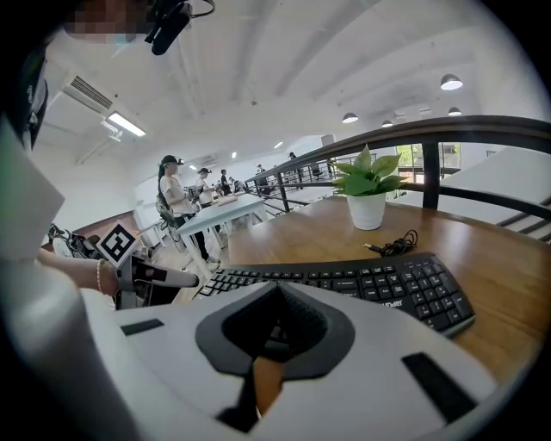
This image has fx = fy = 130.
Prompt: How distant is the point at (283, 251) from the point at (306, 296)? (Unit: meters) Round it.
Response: The real-world distance between the point at (306, 296) and the point at (283, 251) is approximately 0.27 meters.

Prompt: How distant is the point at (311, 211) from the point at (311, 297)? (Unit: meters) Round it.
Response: The real-world distance between the point at (311, 297) and the point at (311, 211) is approximately 0.52 meters.

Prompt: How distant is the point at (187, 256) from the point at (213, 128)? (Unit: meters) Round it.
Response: The real-world distance between the point at (213, 128) and the point at (187, 256) is approximately 3.81 meters.

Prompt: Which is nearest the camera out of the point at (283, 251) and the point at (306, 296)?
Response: Comparing the point at (283, 251) with the point at (306, 296), the nearer to the camera is the point at (306, 296).

